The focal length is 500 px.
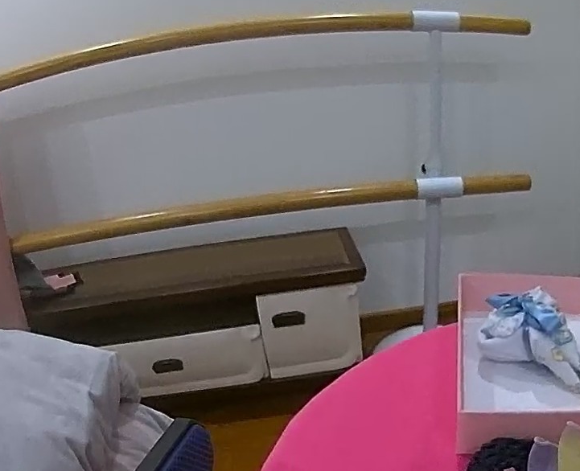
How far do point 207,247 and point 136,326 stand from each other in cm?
36.7

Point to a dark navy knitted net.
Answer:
(498, 463)

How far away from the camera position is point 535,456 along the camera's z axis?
33.8 cm

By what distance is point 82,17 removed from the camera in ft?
4.824

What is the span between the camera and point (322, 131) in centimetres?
166.9

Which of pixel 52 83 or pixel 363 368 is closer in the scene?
pixel 363 368

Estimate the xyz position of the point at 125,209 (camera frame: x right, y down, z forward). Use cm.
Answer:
(-57.2, -9.5, 171.4)

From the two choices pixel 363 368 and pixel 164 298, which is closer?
pixel 363 368

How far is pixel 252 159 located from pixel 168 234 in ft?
1.274

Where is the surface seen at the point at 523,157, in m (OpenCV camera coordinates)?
(0.853, -0.306, 1.762)

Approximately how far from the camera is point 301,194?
1.462 meters

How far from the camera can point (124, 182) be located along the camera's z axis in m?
1.683

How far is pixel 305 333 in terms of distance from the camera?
1.593m

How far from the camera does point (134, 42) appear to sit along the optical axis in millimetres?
1289

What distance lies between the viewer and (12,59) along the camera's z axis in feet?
4.909

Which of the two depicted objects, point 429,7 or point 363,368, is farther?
point 429,7

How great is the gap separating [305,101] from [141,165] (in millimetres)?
574

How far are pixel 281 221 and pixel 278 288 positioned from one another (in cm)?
32.8
